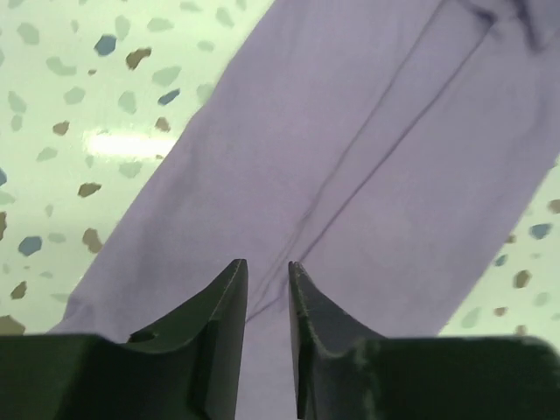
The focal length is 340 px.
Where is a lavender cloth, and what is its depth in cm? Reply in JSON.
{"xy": [374, 142], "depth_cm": 25.4}
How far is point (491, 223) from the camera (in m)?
0.266
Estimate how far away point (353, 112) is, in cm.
25.1
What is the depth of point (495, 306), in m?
0.268
